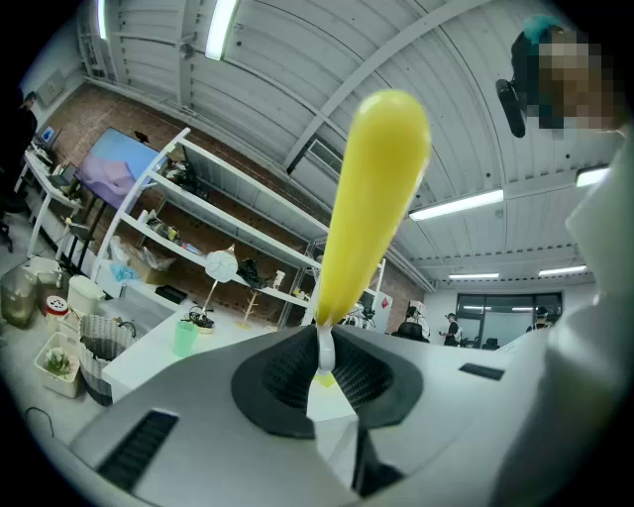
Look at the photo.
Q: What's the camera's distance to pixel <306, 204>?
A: Pixel <306, 204> sits about 96 inches away.
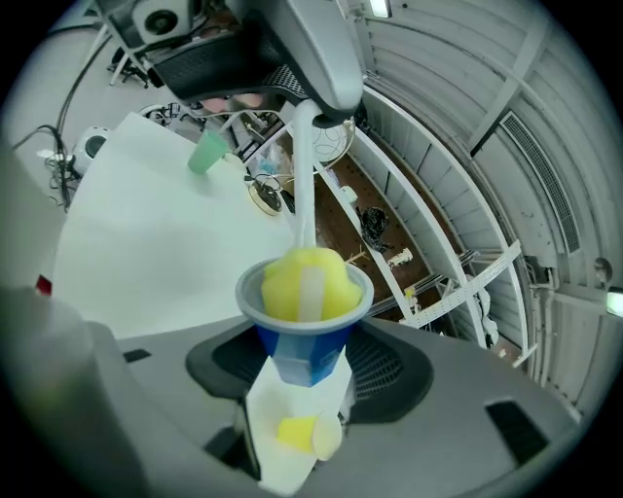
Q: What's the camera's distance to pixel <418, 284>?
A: Pixel <418, 284> sits about 51 inches away.
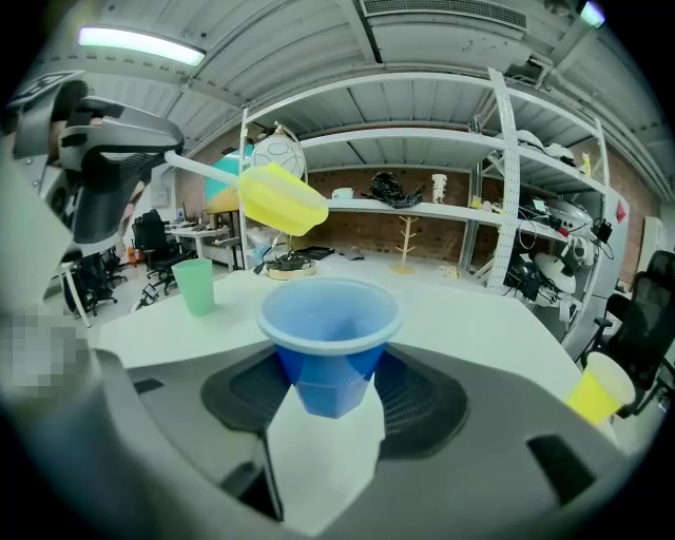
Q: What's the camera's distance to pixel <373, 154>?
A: Pixel <373, 154> sits about 45 inches away.
